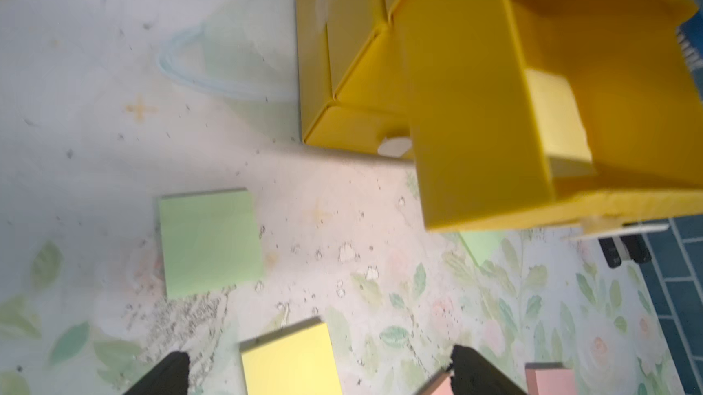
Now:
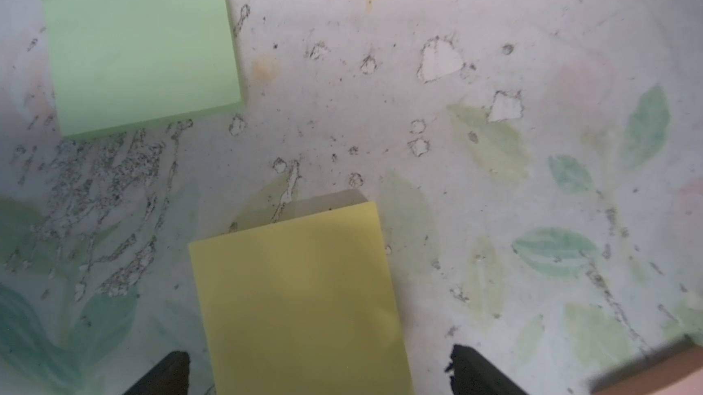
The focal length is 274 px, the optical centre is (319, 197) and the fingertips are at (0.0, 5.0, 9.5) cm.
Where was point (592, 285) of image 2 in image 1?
[408, 350]
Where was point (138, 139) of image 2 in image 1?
[205, 297]
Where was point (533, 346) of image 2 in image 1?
[391, 383]
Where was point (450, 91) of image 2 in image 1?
[351, 266]
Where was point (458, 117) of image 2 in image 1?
[354, 278]
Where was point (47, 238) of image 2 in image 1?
[144, 362]
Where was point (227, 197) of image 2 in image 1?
[254, 325]
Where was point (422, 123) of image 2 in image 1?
[341, 281]
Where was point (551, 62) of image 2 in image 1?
[386, 254]
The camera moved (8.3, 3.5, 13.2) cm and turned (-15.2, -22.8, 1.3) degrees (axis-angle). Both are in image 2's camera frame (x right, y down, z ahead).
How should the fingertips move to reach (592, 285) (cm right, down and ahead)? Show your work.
Match in image 1: (408, 350)
Lens distortion: small
Corrected for the turn = (408, 350) rotated by (15.2, 22.8, -1.3) degrees = (538, 285)
Shift in x = 538 - 592 = -54 px
Pixels from centre = 538 - 319 = 219 px
Depth = (focal length * move right - pixels from centre * move ahead) / shift = (274 * 8.3 - 219 * 13.2) / (-54) = (2274.2 - 2890.8) / (-54) = -616.6 / (-54) = 11.4 cm
Right of the camera ≈ 11.4 cm
Down from the camera ≈ 3.4 cm
From the fingertips = (right, down, depth) - fingertips = (11.4, 3.4, 11.4) - (0.0, 5.0, 9.5) = (11.4, -1.6, 1.9) cm
Between the fingers? no
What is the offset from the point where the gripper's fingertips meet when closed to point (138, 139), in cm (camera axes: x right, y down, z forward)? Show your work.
Match in image 1: (205, 297)
Lens distortion: small
Corrected for the turn = (205, 297) rotated by (15.2, 22.8, -1.3) degrees = (325, 216)
Shift in x = 325 - 138 = 187 px
Pixels from centre = 325 - 319 = 6 px
Depth = (focal length * move right - pixels from centre * move ahead) / shift = (274 * 8.3 - 6 * 13.2) / 187 = (2274.2 - 79.2) / 187 = 2195 / 187 = 11.7 cm
Right of the camera ≈ -7.7 cm
Down from the camera ≈ -2.3 cm
From the fingertips = (right, down, depth) - fingertips = (-7.7, -2.3, 11.7) - (0.0, 5.0, 9.5) = (-7.7, -7.3, 2.2) cm
Between the fingers? no
